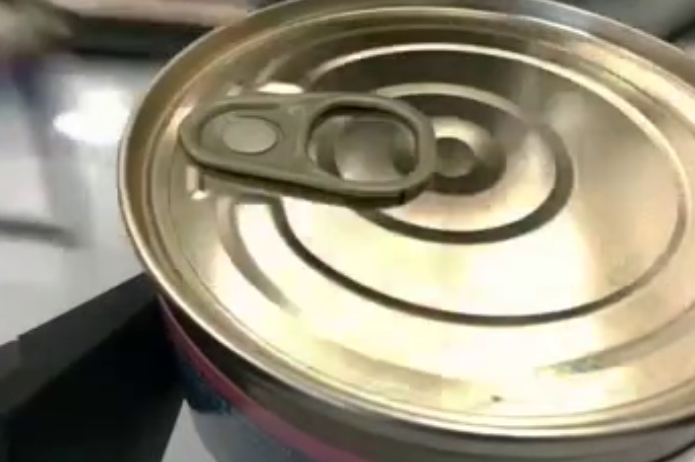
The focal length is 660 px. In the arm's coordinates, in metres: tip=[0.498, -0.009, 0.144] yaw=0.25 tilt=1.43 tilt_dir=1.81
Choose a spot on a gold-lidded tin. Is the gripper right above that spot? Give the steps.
Gold-lidded tin: at (479, 205)
Going straight down, the gripper lands at: (443, 286)
Error right in the image ≈ 0.000 m
Error up in the image ≈ -0.020 m (measured parallel to the ground, though from here the point appears above the landing spot)
Image right, in the arm's axes = (cos(yaw), sin(yaw)) = (cos(0.25), sin(0.25)) = (0.969, 0.247)
Image up, in the arm's axes = (-sin(yaw), cos(yaw)) = (-0.247, 0.969)
Move = error right × image right + error up × image up = 0.000 × (0.969, 0.247) + (-0.020) × (-0.247, 0.969) = (0.005, -0.019) m
Goal = tip + move = (0.498, -0.009) + (0.005, -0.019) = (0.503, -0.028) m
Distance to move = √(0.005² + (-0.019)²) = 0.01965 m
Lined up (within 0.02 m)? 0.01965 < 0.02, so yes
